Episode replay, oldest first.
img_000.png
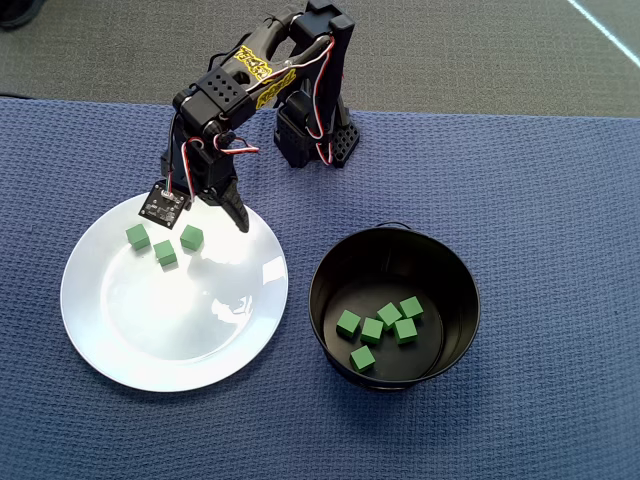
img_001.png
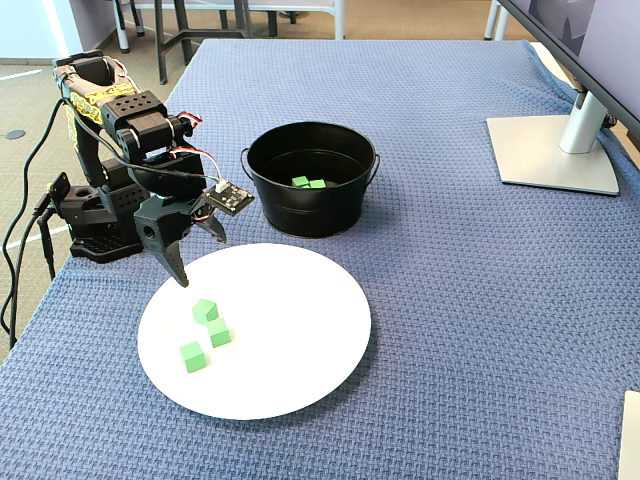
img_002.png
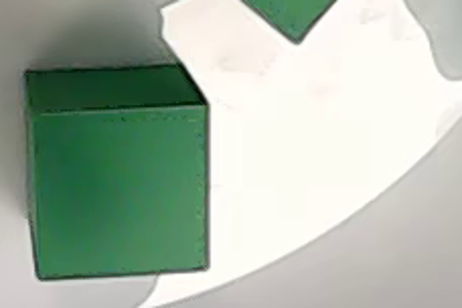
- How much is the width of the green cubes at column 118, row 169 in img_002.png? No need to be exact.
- Around 2cm across.
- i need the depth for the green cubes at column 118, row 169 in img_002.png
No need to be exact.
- Looks like 13cm.
